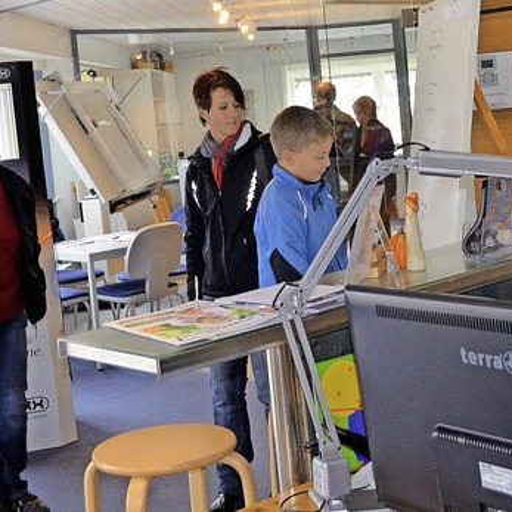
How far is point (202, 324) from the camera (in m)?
2.06
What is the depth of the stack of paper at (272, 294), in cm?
221.7
